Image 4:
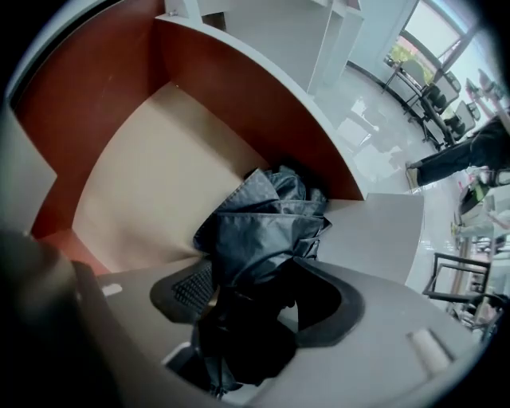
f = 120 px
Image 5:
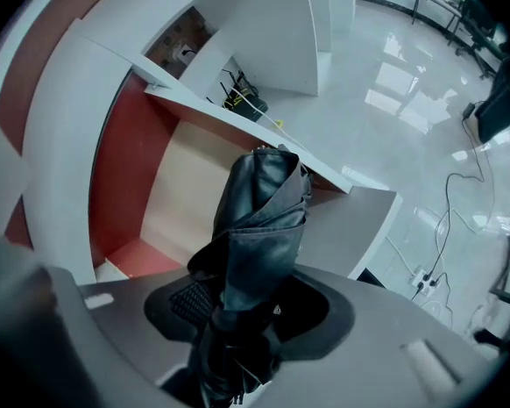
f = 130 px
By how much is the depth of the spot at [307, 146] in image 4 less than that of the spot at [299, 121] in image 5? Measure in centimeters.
53.4 cm
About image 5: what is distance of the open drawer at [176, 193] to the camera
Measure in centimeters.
23.2 cm
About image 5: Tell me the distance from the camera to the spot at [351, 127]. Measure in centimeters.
52.9 cm
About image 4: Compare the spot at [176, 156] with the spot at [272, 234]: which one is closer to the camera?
the spot at [272, 234]
